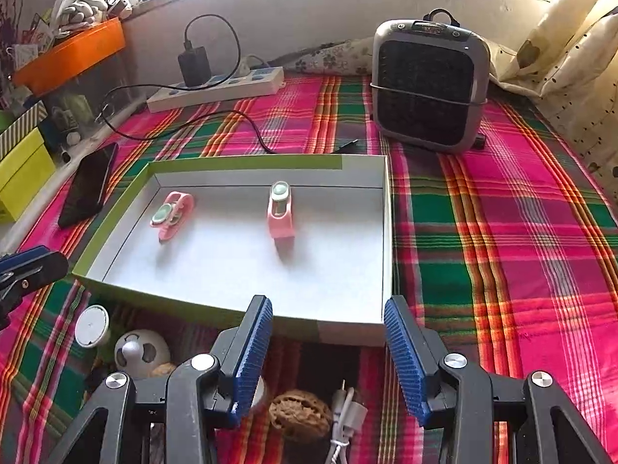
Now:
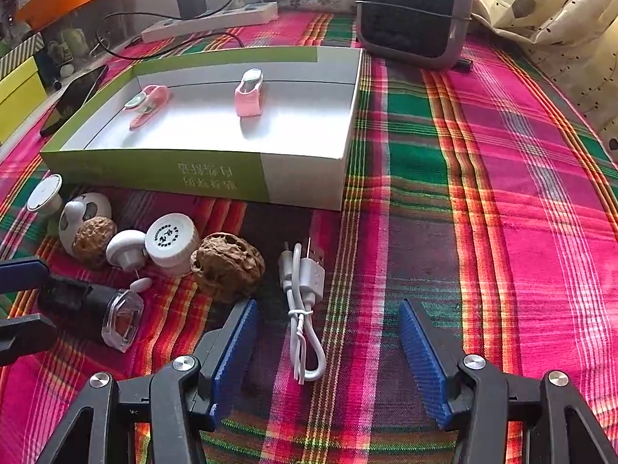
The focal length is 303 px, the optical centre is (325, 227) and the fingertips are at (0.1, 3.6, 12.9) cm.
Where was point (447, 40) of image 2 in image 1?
[465, 126]
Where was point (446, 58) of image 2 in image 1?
[464, 144]
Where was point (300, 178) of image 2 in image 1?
[351, 334]
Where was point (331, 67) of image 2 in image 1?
[356, 174]
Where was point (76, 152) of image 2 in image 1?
[116, 288]
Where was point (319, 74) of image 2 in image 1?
[344, 180]
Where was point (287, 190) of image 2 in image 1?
[337, 338]
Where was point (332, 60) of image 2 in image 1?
[357, 167]
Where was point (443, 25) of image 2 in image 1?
[461, 112]
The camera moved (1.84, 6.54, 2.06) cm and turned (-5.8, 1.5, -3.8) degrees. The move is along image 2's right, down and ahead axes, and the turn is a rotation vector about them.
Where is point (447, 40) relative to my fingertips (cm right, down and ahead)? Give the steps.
Same point in image 1: (465, 126)
Lens distortion: too large to triangulate
Depth: about 23.3 cm
Right of the camera: about 11.7 cm
Down from the camera: about -17.9 cm
Offset = (right, down, depth) - fingertips = (11.7, -17.9, 23.3) - (0.1, 3.6, 12.9) = (11.6, -21.5, 10.4) cm
Would closing now pinch that exact spot? no
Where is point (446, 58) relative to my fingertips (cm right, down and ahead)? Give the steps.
Same point in image 1: (464, 144)
Lens distortion: too large to triangulate
Depth: about 24.9 cm
Right of the camera: about 12.0 cm
Down from the camera: about -16.7 cm
Offset = (right, down, depth) - fingertips = (12.0, -16.7, 24.9) - (0.1, 3.6, 12.9) = (11.9, -20.3, 12.0) cm
Would closing now pinch that exact spot? no
